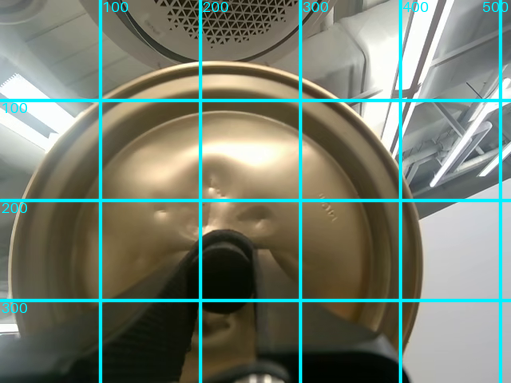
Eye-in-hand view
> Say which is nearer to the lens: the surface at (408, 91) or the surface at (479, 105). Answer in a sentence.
It's the surface at (408, 91).
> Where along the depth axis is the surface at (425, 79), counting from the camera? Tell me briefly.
Approximately 2.61 meters.
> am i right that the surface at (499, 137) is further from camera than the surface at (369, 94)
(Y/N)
Y
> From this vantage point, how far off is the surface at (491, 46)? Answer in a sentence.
That's 2.41 meters.
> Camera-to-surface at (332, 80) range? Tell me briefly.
Roughly 2.37 meters.
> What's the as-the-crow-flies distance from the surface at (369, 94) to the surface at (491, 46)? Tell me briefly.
1.00 meters or so.
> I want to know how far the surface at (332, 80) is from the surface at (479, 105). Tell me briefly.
About 2.55 meters, straight-line.
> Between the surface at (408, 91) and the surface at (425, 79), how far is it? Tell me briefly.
0.45 meters
